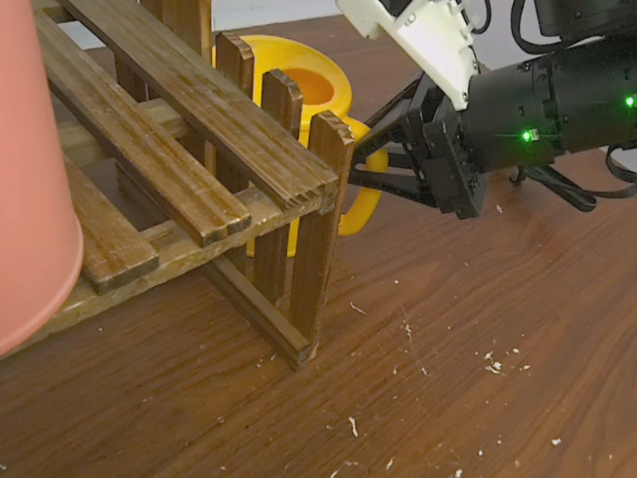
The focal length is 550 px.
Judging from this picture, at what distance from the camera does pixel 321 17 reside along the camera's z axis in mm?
758

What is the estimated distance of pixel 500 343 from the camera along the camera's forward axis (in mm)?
431

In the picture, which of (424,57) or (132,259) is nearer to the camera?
(132,259)

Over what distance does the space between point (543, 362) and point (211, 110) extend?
12.04 inches

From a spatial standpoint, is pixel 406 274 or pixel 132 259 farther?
pixel 406 274

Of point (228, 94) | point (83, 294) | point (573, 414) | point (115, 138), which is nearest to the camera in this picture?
point (83, 294)

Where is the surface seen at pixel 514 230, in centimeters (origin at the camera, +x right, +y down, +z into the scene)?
(19.7, -0.6, 52.7)

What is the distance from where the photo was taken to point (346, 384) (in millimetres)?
389

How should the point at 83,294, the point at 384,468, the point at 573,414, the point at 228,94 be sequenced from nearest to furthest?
the point at 83,294, the point at 228,94, the point at 384,468, the point at 573,414

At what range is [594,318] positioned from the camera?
0.459 metres

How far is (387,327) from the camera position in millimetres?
428

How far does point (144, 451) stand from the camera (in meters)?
0.346

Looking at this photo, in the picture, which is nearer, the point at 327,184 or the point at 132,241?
the point at 132,241

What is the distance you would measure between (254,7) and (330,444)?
511 millimetres

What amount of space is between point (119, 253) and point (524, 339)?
330 millimetres

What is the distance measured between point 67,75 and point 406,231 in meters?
0.296

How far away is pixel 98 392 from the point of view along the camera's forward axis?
372 millimetres

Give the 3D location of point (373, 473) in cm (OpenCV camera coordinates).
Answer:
(3.7, 13.9, 34.8)

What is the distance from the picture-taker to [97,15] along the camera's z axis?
1.075 ft

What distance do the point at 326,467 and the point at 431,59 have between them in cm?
24.1

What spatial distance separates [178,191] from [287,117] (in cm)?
7.1

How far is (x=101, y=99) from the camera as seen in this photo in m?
0.283

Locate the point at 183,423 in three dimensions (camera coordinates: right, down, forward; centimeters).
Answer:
(-7.8, 10.6, 36.0)
